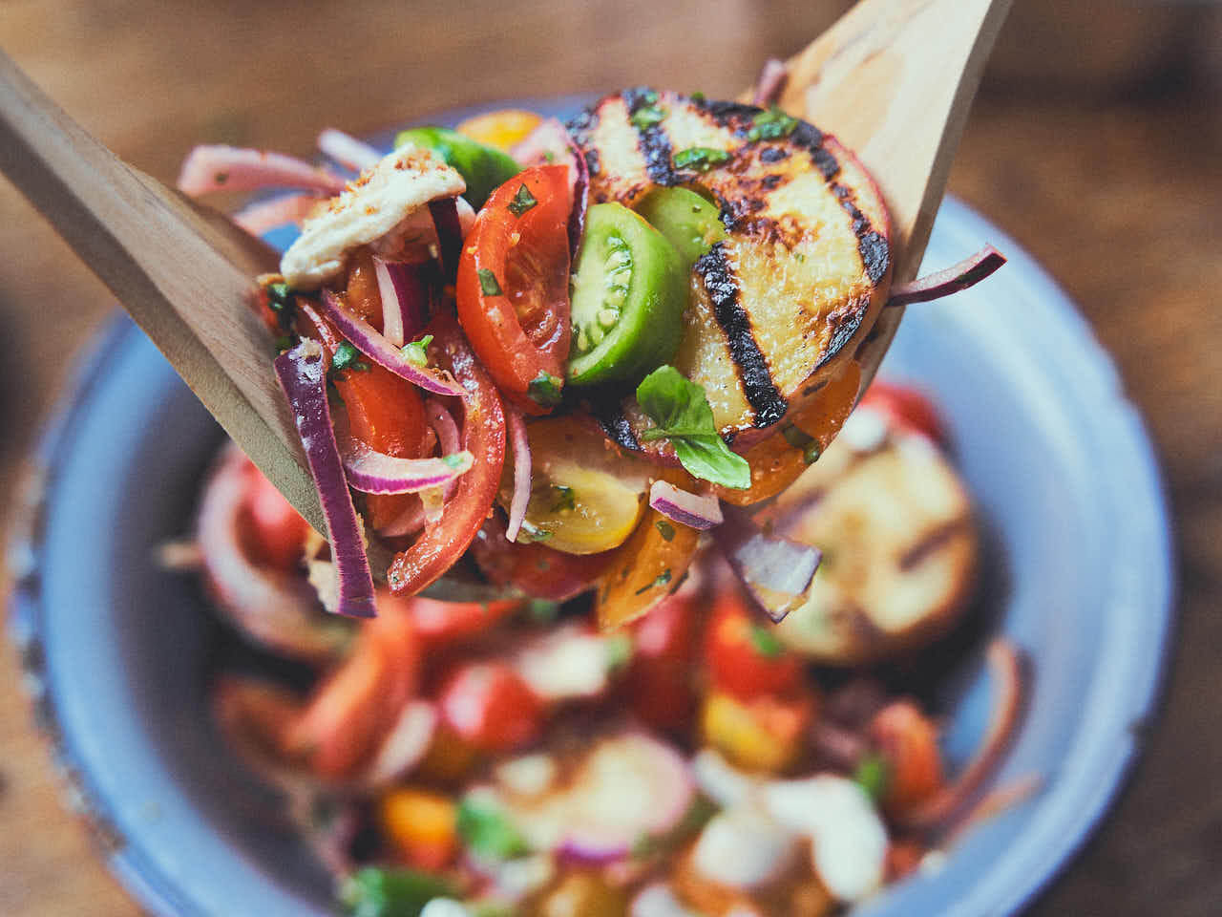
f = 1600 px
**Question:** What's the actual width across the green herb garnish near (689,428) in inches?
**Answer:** Maybe 0.5 in.

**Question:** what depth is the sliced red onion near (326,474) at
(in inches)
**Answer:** I'd estimate 10.9 in.

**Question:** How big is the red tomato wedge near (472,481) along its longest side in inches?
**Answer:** Approximately 1.8 in.

